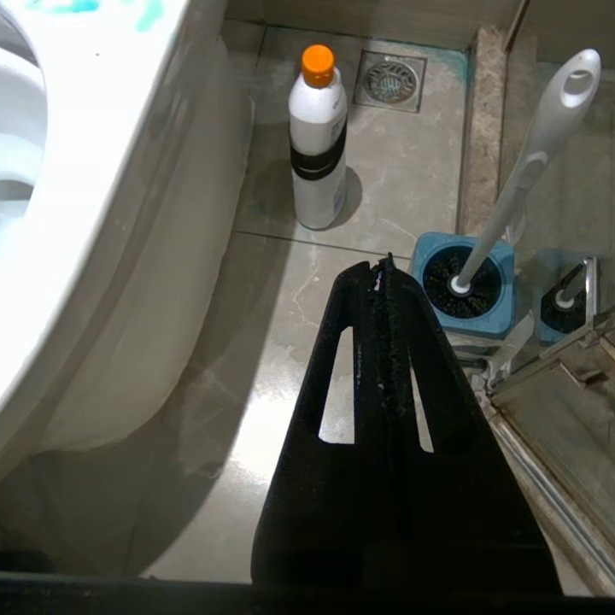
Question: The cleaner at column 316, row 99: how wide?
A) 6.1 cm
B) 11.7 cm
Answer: A

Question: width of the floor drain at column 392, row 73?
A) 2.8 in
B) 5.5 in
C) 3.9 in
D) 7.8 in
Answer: C

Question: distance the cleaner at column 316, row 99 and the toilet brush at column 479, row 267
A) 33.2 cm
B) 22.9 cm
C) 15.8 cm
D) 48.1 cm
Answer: B

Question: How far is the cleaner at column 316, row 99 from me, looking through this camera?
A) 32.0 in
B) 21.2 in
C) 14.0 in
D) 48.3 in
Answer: B

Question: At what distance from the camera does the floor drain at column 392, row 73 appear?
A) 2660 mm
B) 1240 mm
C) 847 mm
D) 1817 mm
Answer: C

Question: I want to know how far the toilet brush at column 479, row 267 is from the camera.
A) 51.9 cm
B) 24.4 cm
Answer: A

